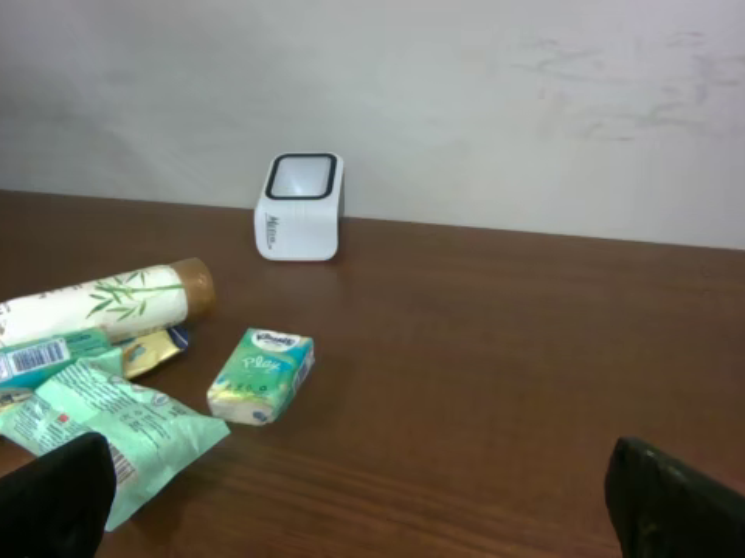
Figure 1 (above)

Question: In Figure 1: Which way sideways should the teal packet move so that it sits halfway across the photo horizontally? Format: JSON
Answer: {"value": "right"}

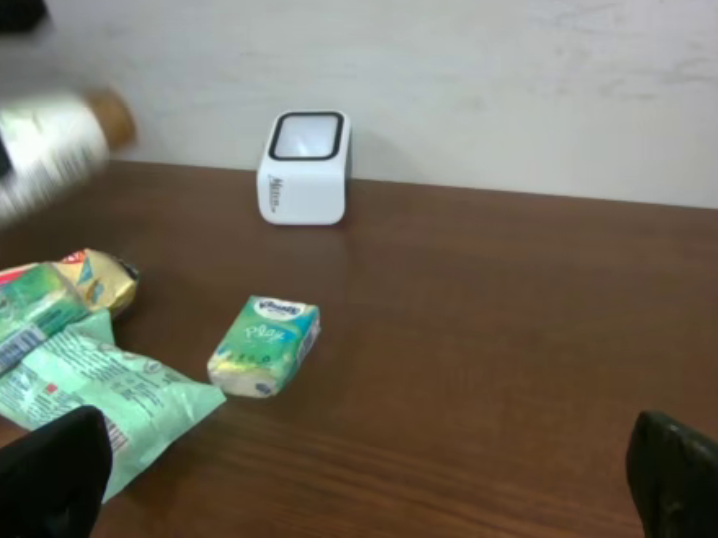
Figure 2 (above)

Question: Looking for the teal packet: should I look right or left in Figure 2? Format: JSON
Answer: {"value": "left"}

